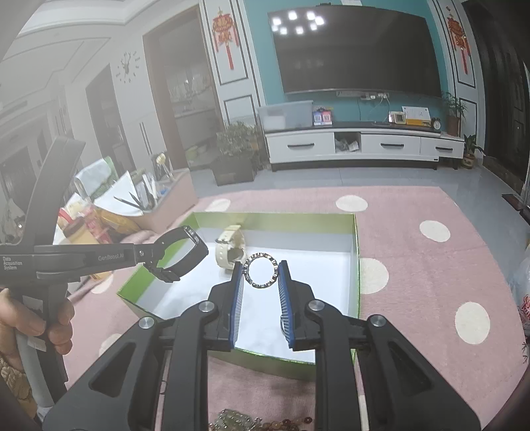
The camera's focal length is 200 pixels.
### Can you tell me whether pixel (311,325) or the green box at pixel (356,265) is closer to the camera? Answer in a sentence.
Of pixel (311,325) and the green box at pixel (356,265), the camera is closer to pixel (311,325).

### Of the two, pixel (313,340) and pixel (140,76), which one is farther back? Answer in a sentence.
Out of pixel (313,340) and pixel (140,76), the one further from the camera is pixel (140,76).

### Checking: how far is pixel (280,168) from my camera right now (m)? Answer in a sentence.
In this image, the depth of pixel (280,168) is roughly 1.90 m.

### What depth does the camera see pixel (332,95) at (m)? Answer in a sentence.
From the lens, pixel (332,95) is about 1.64 m away.

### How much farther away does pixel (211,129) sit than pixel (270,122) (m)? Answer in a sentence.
Pixel (211,129) sits deeper in the scene than pixel (270,122), by 1.93 m.

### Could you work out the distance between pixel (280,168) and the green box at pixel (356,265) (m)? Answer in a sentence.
Measured in 3D, the distance from pixel (280,168) to the green box at pixel (356,265) is 1.78 m.

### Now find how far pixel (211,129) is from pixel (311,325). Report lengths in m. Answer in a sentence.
A straight line from pixel (311,325) to pixel (211,129) would be 4.03 m long.

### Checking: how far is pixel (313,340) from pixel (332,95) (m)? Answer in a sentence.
Pixel (313,340) and pixel (332,95) are 2.08 m apart.

